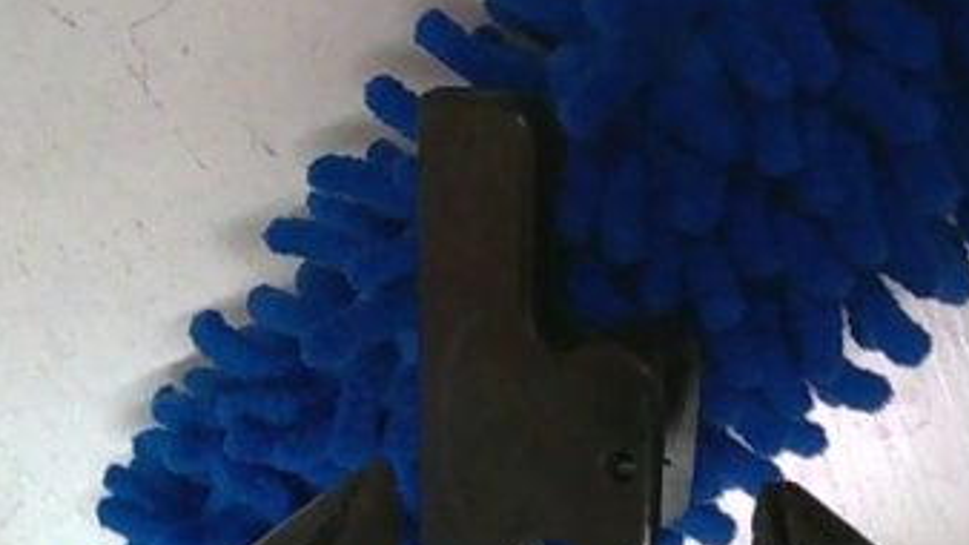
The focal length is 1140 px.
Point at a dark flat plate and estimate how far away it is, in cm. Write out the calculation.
Position in the image: (523, 420)
Endpoints: (419, 401), (698, 401)
Apparent size = 698 - 419 = 279 px
True size: about 4.5 cm
Depth = focal length * true size / apparent size = 1140 * 4.5 / 279 = 18.4 cm
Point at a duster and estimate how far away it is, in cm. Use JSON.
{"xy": [964, 41], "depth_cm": 15.2}
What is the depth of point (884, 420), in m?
0.214
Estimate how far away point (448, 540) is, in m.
0.184
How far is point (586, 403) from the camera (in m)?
0.164
